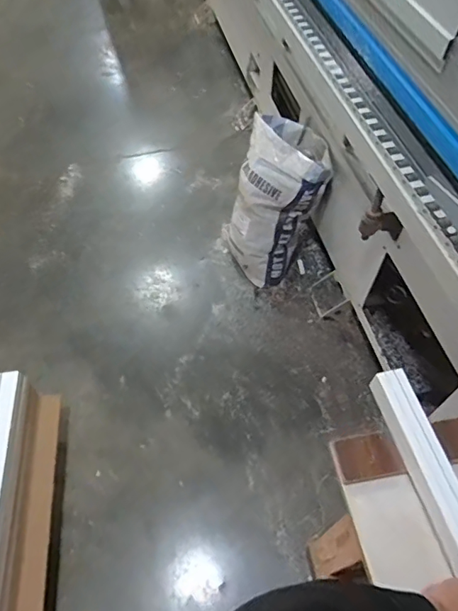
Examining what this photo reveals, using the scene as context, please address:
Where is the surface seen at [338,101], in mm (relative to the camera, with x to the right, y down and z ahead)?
(314, -588, 1311)

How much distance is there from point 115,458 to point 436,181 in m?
1.26

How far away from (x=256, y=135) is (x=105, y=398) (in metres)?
1.08

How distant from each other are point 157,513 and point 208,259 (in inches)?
39.39

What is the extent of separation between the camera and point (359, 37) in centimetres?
128.7

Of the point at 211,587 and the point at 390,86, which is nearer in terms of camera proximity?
the point at 390,86

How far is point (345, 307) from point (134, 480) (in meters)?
0.98

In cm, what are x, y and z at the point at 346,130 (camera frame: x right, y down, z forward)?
(33.4, -50.2, 131.0)

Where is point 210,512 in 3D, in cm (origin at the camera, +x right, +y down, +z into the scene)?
(-5.9, 64.2, 150.8)

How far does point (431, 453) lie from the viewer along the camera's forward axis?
0.77m

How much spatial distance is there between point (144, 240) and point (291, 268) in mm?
650

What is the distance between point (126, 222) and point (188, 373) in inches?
30.90

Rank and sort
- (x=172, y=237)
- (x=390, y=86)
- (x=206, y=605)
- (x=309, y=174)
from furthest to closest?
1. (x=172, y=237)
2. (x=309, y=174)
3. (x=206, y=605)
4. (x=390, y=86)

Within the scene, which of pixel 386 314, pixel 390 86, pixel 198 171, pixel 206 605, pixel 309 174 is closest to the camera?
pixel 390 86

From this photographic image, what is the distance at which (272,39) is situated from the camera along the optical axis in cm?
195.9

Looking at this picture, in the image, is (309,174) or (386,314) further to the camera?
(386,314)

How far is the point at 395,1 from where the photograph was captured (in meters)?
1.06

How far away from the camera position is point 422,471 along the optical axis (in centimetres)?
76.5

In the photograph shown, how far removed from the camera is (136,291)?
6.279 ft

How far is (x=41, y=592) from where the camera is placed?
4.131ft

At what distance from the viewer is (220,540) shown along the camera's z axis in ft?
4.83

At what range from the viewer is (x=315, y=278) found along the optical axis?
1.92 m

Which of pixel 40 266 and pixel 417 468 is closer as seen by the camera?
pixel 417 468
